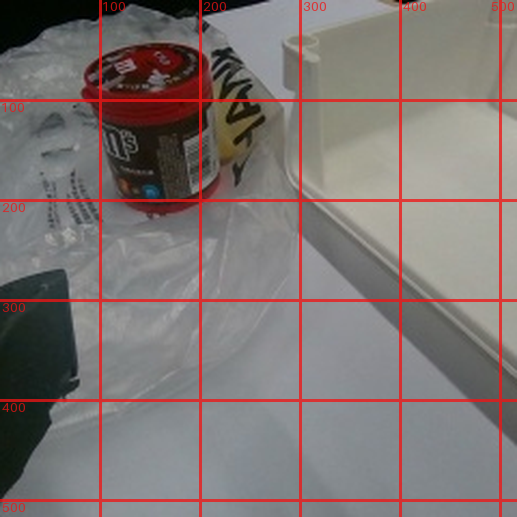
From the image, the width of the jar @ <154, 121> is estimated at 0.057 meters.
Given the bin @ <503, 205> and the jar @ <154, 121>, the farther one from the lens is the bin.
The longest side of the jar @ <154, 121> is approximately 0.088 meters.
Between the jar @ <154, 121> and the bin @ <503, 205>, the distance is 0.198 meters.
